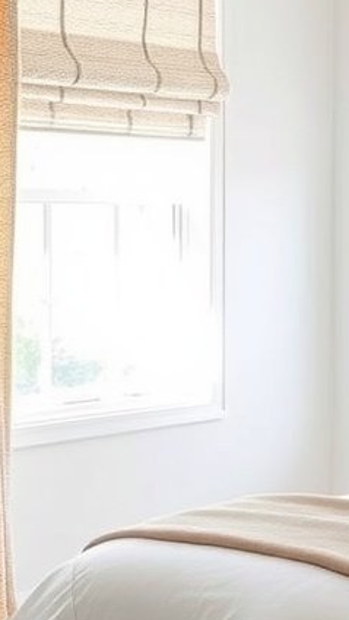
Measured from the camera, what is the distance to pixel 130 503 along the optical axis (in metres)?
4.61

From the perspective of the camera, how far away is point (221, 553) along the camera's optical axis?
2626 millimetres

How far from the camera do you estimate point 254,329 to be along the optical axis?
16.4 feet

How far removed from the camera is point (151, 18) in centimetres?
455

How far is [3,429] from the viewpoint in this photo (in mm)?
4067

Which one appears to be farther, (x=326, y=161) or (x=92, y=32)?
(x=326, y=161)

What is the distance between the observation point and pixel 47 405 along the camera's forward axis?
4476 millimetres

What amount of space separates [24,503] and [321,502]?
158 cm

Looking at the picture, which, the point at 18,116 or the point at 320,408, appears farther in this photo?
the point at 320,408

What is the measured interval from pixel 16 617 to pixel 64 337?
1809 millimetres

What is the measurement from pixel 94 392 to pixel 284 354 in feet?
2.85

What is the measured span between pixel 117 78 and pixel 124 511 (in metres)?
1.47

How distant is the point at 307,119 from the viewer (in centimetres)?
512

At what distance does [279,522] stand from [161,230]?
2125mm

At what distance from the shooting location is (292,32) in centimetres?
504

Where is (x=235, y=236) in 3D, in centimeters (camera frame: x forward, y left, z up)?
(490, -23, 27)

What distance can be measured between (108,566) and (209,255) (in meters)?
2.26

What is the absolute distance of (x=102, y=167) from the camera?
457cm

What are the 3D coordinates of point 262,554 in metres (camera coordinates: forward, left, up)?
(2.58, -0.17, -0.47)

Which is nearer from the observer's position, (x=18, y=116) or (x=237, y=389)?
(x=18, y=116)

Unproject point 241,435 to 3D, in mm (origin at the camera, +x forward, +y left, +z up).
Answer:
(4978, -253, -469)
